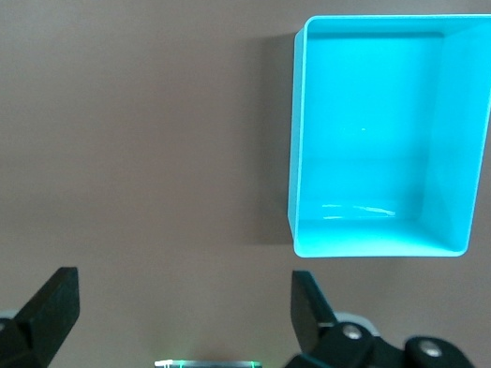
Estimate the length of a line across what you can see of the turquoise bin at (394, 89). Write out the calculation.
True span ~ 32.3 cm
Edge pixels: (390, 255), (399, 16)
Span in pixels = sqrt((399 - 390)**2 + (255 - 16)**2) = 239 px
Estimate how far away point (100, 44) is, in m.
0.541
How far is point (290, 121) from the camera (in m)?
0.564
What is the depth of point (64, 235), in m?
0.612
